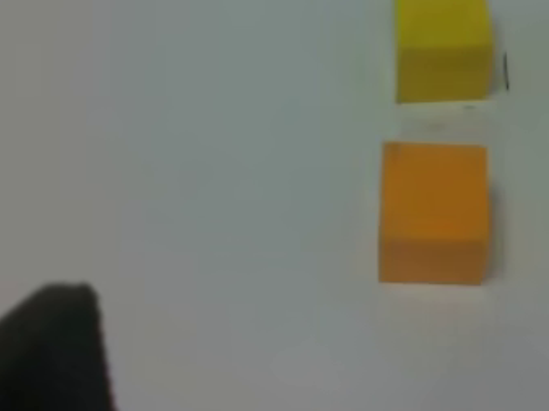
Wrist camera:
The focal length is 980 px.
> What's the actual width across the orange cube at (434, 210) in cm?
4.0 cm.
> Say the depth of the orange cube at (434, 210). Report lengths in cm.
35.6 cm.
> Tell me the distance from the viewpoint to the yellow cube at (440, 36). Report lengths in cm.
40.3 cm.
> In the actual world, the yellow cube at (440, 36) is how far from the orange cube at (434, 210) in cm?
8.1 cm.
